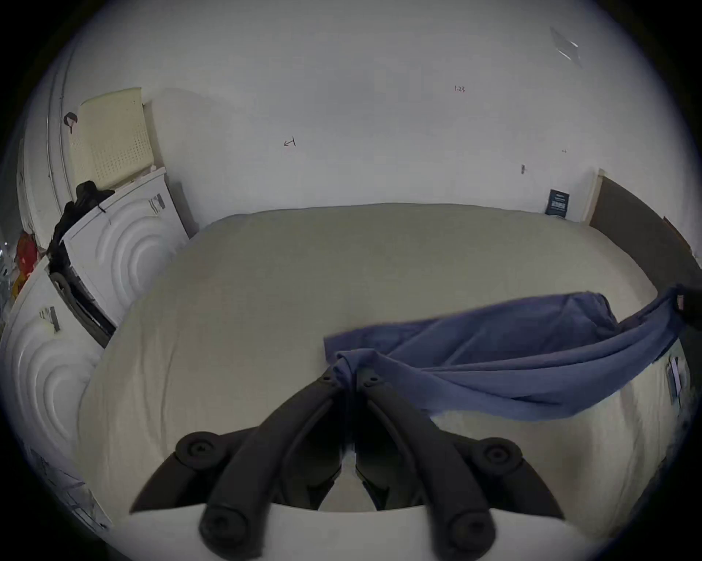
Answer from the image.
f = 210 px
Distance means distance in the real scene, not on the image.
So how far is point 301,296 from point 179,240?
A string stretched from point 301,296 to point 179,240 would measure 31.9in.
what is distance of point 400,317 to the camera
The distance from the camera to point 400,317 is 13.0in.
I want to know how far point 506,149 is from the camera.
The distance from the camera to point 506,149 comes out to 22.5in.
